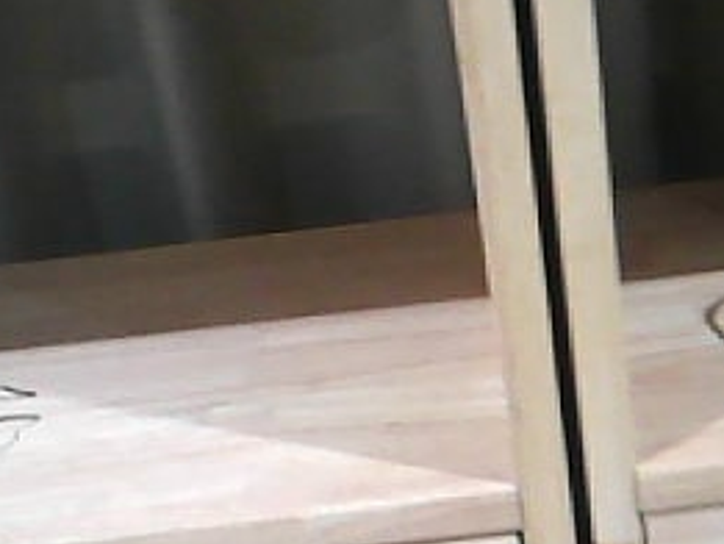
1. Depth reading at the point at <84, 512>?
~507 millimeters
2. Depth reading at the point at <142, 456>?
~537 millimeters
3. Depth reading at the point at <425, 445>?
~506 millimeters
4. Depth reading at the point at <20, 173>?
~822 millimeters
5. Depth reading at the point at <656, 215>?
~739 millimeters
